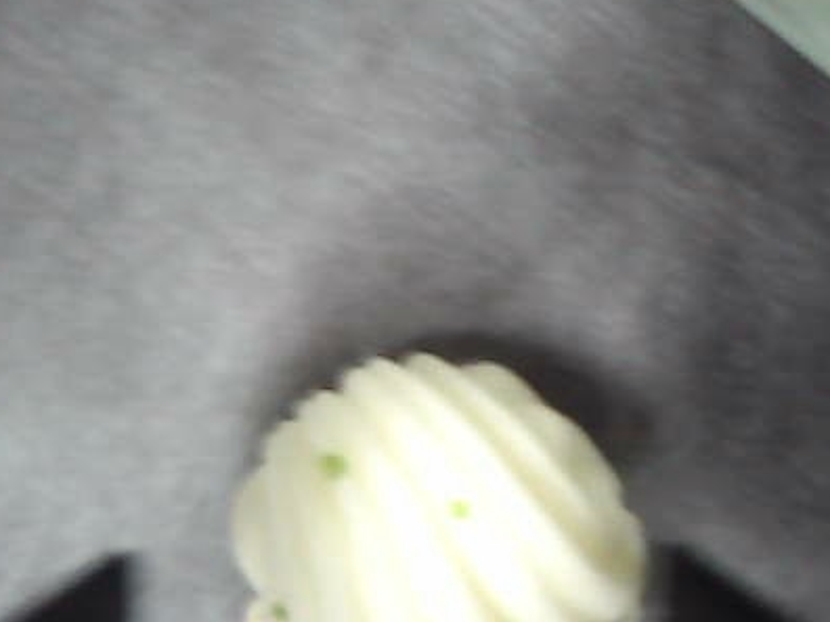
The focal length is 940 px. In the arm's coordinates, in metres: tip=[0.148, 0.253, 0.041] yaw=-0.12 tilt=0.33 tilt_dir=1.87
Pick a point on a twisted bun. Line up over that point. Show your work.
Twisted bun: at (437, 566)
Where the gripper would land: (401, 579)
Error right in the image ≈ 0.004 m
Error up in the image ≈ 0.005 m
Image right, in the arm's axes = (cos(yaw), sin(yaw)) = (cos(-0.12), sin(-0.12)) = (0.993, -0.120)
Image up, in the arm's axes = (-sin(yaw), cos(yaw)) = (0.120, 0.993)
Move = error right × image right + error up × image up = 0.004 × (0.993, -0.120) + 0.005 × (0.120, 0.993) = (0.005, 0.004) m
Target = tip + move = (0.148, 0.253) + (0.005, 0.004) = (0.153, 0.257) m
Distance to move = √(0.005² + 0.004²) = 0.006 m
Lined up before the move (within 0.02 m)? 0.006 < 0.02, so yes
